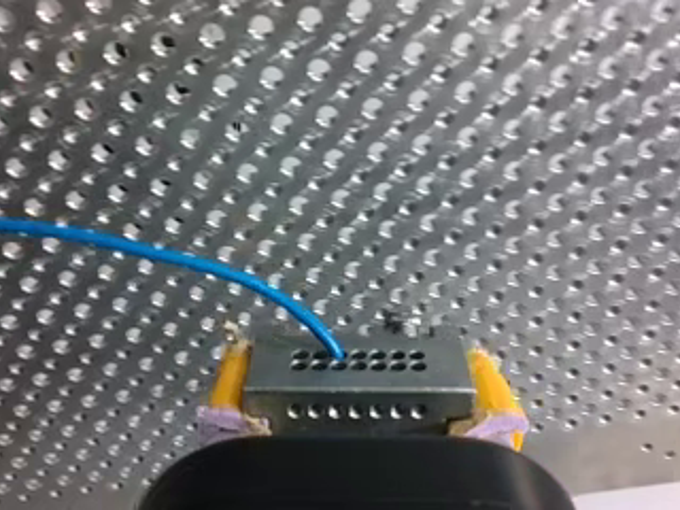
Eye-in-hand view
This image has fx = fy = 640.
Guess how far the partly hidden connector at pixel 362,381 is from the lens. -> Maybe 11.4 centimetres.
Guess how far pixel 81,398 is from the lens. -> Maybe 36.2 centimetres.
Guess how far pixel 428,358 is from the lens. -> Maybe 11.9 centimetres.
